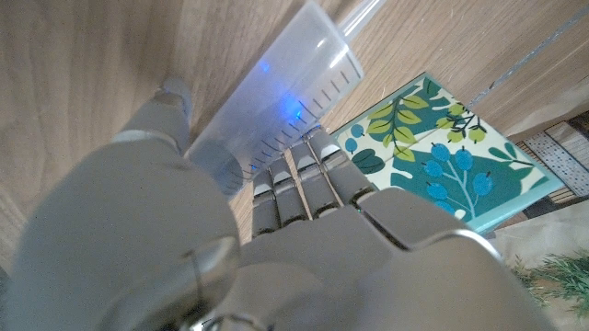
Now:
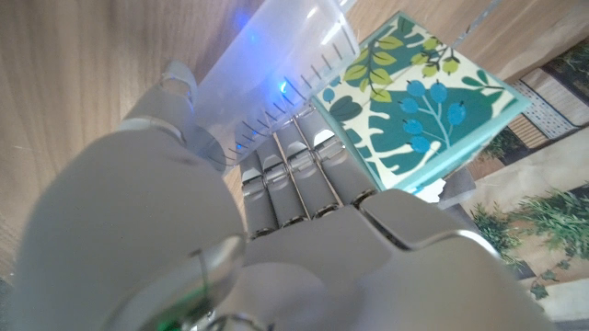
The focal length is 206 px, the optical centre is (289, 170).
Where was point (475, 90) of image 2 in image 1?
[502, 163]
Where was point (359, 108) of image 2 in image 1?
[381, 164]
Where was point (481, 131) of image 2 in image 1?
[509, 205]
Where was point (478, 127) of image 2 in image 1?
[505, 201]
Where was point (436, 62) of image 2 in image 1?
[462, 129]
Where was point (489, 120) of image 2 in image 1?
[517, 196]
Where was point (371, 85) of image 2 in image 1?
[394, 141]
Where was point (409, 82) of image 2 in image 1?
[433, 144]
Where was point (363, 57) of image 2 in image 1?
[386, 112]
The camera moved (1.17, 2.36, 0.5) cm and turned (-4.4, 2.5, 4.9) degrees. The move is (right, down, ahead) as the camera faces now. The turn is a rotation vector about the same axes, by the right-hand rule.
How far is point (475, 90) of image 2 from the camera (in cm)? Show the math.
In image 1: (502, 163)
Lens distortion: small, but non-square pixels can throw off triangulation
Depth: about 14.7 cm
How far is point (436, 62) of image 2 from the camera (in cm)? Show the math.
In image 1: (462, 129)
Lens distortion: small, but non-square pixels can throw off triangulation
Depth: about 16.1 cm
